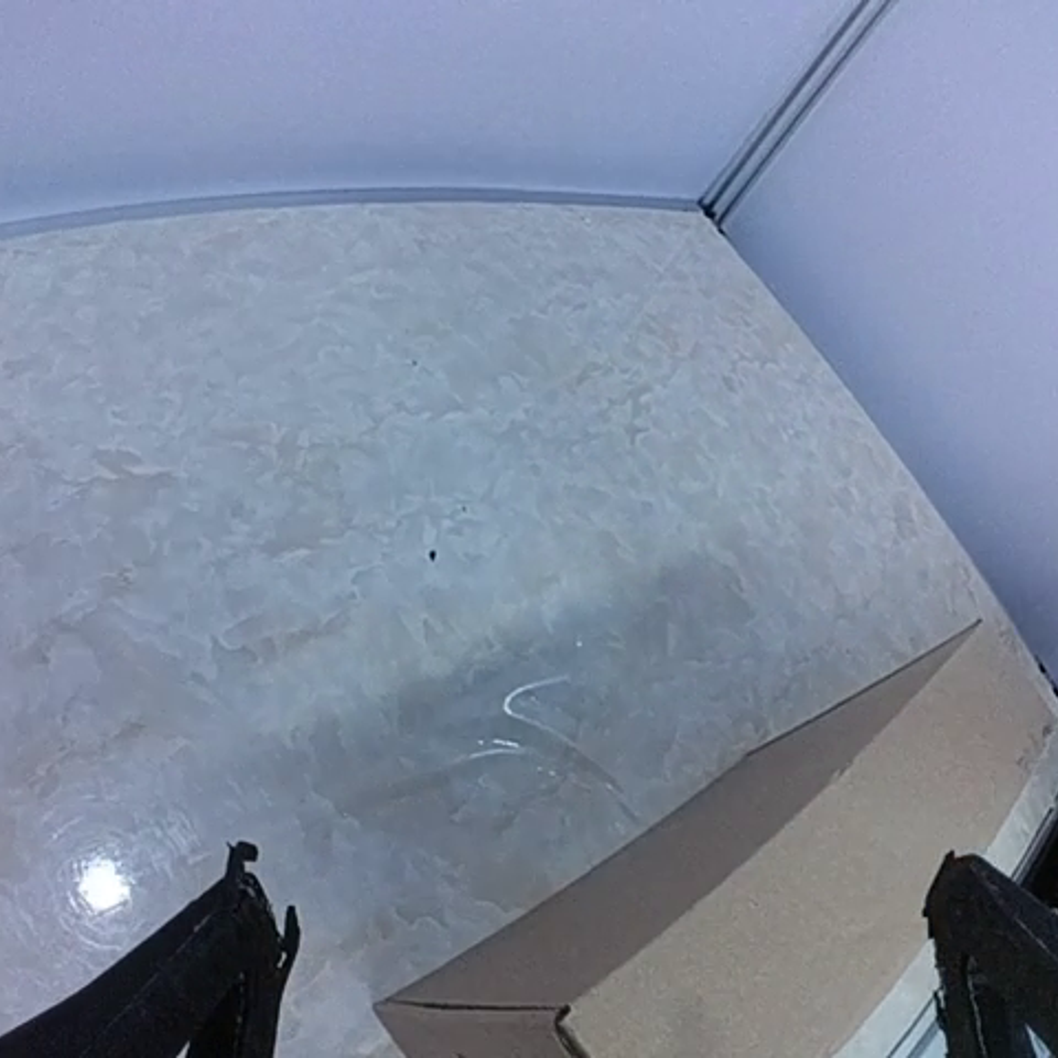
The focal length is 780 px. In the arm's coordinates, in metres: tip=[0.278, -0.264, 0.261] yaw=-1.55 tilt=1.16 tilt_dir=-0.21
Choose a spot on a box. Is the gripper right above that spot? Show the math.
Box: at (746, 931)
Where the gripper would land: (316, 982)
Gap right in the picture ≈ 0.078 m
Gap up in the picture ≈ 0.009 m
Picture right, in the arm's axes = (cos(yaw), sin(yaw)) = (cos(-1.55), sin(-1.55)) = (0.021, -1.000)
Picture up, in the arm's axes = (-sin(yaw), cos(yaw)) = (1.000, 0.021)
Move = gap right × picture right + gap up × picture up = 0.078 × (0.021, -1.000) + 0.009 × (1.000, 0.021) = (0.011, -0.078) m
Target = tip + move = (0.278, -0.264) + (0.011, -0.078) = (0.289, -0.342) m
Distance to move = √(0.011² + (-0.078)²) = 0.079 m
Lined up (within 0.02 m)? 0.079 ≥ 0.02, so no
